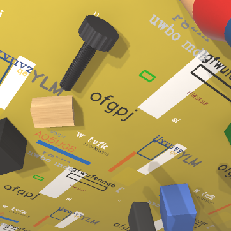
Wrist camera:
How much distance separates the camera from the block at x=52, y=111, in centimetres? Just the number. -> 33.3
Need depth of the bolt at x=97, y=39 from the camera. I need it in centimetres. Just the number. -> 26.0
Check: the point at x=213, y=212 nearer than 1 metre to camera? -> Yes.
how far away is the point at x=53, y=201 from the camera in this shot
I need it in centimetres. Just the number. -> 53.2
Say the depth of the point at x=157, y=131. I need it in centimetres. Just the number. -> 41.4
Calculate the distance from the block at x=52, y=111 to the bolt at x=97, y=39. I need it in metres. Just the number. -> 0.116
